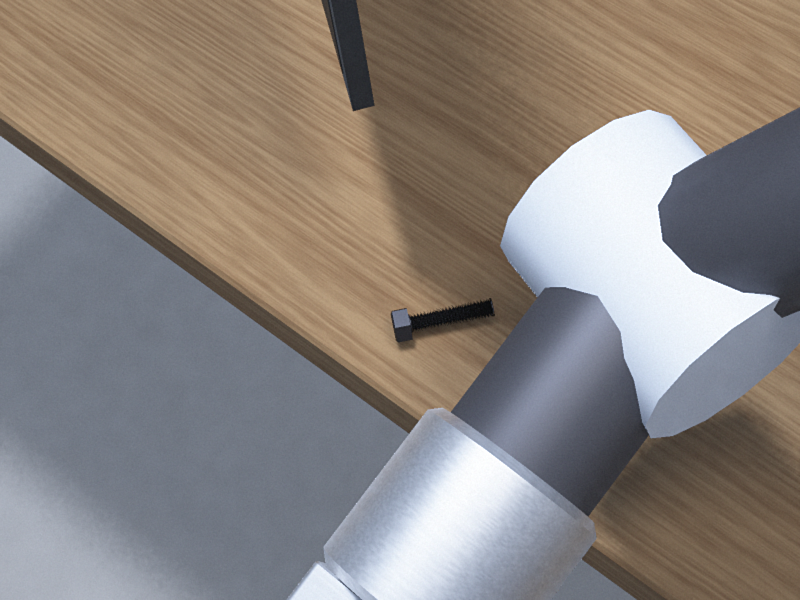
Prompt: Let me know whether the surface at x=479, y=569 is farther from the camera than 100cm. Return a boolean.
Response: False

Prompt: What depth does the camera see the bolt near x=437, y=317 at? Measure in cm.
Response: 60.5cm.

Prompt: What depth does the camera see the surface at x=519, y=304 at? Measure in cm.
Response: 61.4cm.

Prompt: Distance of the surface at x=609, y=35 from the lens? Measure in cm.
Response: 66.9cm.

Prompt: Give an estimate of the distance between the surface at x=479, y=569 and the bolt near x=437, y=317. Measure in cm.
Response: 20.6cm.

Prompt: Am I right that the surface at x=628, y=543 is closer to the camera than the surface at x=68, y=532, or not? Return a boolean.
Response: True

Prompt: Any idea how far the surface at x=609, y=35 is from the surface at x=519, y=304? Measure in cm.
Response: 13.7cm.

